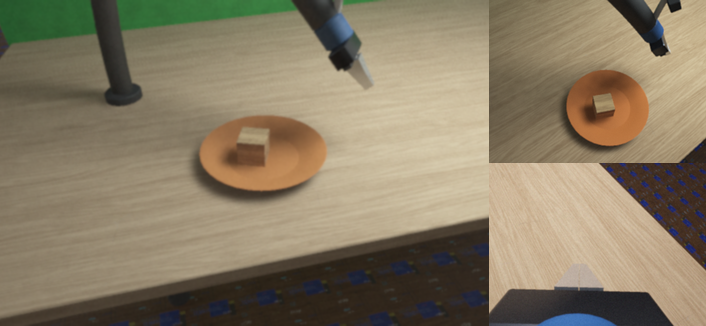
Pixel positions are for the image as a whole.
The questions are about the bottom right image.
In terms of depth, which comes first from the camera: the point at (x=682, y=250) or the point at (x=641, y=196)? the point at (x=682, y=250)
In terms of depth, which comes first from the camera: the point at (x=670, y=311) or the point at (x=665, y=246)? the point at (x=670, y=311)
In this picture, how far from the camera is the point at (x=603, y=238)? roughly 31.9 cm
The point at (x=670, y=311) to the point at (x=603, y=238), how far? roughly 17.0 cm
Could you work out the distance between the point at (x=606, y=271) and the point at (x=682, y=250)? roughly 16.7 cm
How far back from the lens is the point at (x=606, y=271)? roughly 29.2 cm
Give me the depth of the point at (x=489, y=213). roughly 30.5 cm
